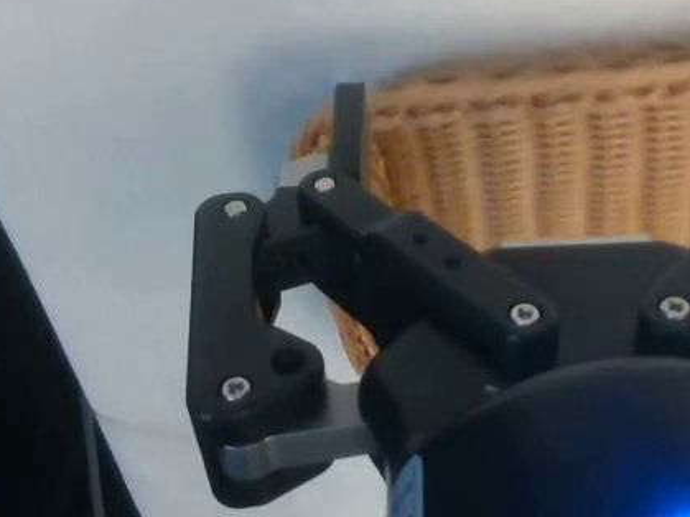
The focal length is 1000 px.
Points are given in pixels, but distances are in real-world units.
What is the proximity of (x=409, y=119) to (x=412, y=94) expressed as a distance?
0.035ft

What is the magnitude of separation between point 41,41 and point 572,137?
0.24m

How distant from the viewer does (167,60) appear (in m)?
0.45

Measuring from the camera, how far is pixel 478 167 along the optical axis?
464 millimetres

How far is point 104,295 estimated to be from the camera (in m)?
0.57

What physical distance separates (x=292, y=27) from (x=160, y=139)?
95 mm

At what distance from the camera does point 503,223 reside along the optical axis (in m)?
0.49

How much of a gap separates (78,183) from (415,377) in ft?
1.34

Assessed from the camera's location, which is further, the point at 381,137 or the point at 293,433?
the point at 381,137

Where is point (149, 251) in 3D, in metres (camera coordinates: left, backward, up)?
(0.105, -0.546, 0.004)

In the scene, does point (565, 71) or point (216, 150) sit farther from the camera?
point (216, 150)

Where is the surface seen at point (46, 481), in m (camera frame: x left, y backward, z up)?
(0.326, -1.137, -0.245)

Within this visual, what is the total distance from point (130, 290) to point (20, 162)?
100mm

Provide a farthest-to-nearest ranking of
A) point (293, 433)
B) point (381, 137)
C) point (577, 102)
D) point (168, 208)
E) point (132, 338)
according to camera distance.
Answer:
point (132, 338) > point (168, 208) > point (381, 137) > point (577, 102) > point (293, 433)

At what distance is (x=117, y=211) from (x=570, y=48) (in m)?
0.25

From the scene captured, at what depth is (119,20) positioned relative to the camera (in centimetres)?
44.1

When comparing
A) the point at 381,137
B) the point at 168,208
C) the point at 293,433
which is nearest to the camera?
the point at 293,433

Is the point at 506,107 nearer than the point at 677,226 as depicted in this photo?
Yes

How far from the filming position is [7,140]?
0.50 metres

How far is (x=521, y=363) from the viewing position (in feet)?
0.43

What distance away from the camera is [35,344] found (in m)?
1.26

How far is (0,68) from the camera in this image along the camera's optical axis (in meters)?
0.47

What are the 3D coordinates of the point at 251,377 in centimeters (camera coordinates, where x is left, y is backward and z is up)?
(1.3, -14.3, -1.7)
